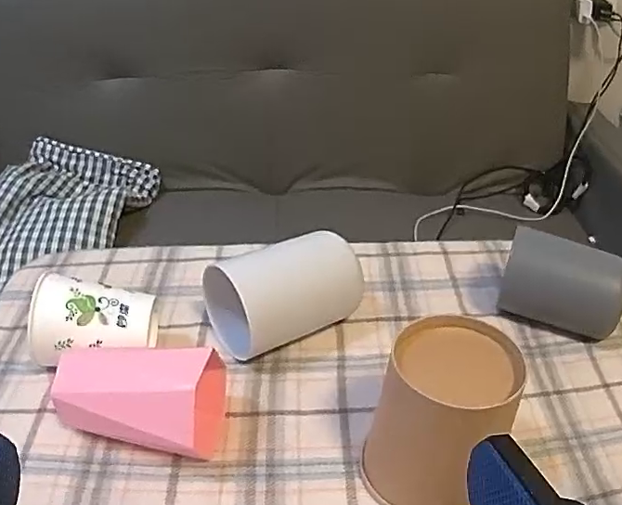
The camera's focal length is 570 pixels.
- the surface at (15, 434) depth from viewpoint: 324 millimeters
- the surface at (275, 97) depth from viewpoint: 1017 millimeters
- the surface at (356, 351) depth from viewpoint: 417 millimeters
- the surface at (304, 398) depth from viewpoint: 374 millimeters
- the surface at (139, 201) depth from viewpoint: 985 millimeters
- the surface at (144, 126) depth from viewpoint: 1027 millimeters
